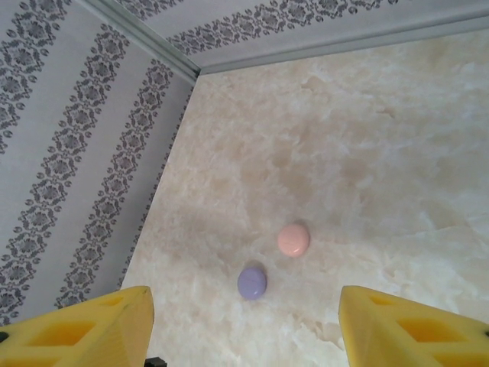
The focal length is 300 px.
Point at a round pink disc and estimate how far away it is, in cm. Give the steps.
Position in the image: (294, 238)
Opposite edges: (293, 223), (293, 257)
Span in pixels = 257 - 223 = 34 px
True span ≈ 4.9 cm
Depth = focal length × true span / span in pixels = 300 × 4.9 / 34 = 43.2 cm
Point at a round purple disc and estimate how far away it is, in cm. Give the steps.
Position in the image: (252, 282)
Opposite edges: (252, 267), (252, 299)
Span in pixels = 299 - 267 = 32 px
True span ≈ 4.8 cm
Depth = focal length × true span / span in pixels = 300 × 4.8 / 32 = 45.0 cm
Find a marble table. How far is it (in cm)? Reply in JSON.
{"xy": [367, 137], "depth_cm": 43.2}
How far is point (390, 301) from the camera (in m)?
0.078
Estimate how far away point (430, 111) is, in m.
0.387
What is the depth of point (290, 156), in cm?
51.2
